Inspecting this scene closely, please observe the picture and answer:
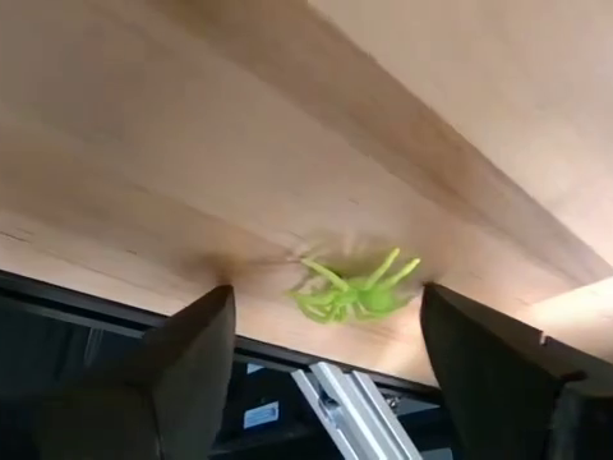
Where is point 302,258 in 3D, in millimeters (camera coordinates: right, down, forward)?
(-1, 7, 96)

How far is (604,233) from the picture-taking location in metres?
0.089

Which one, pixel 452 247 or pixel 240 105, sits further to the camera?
pixel 452 247

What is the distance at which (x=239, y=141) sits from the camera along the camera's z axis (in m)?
0.066

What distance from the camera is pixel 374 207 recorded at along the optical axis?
8.1 cm

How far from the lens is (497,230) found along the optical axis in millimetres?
88

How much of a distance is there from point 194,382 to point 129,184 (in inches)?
1.47

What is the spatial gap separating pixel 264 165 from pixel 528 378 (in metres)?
0.054

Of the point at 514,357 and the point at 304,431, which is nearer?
the point at 514,357

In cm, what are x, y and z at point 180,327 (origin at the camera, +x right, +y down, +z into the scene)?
(-2.4, 1.8, 7.7)

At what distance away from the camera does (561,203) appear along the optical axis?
0.265 feet

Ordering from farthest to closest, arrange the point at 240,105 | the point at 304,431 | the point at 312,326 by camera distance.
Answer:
the point at 304,431
the point at 312,326
the point at 240,105

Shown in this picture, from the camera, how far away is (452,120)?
6.4 centimetres

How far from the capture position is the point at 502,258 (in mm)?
97

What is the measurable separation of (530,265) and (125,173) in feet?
0.300

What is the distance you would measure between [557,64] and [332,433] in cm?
15.8

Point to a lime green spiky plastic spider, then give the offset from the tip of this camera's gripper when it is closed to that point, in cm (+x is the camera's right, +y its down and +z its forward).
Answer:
(354, 293), offset (0.4, -0.2, -0.4)

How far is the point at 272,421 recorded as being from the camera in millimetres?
299
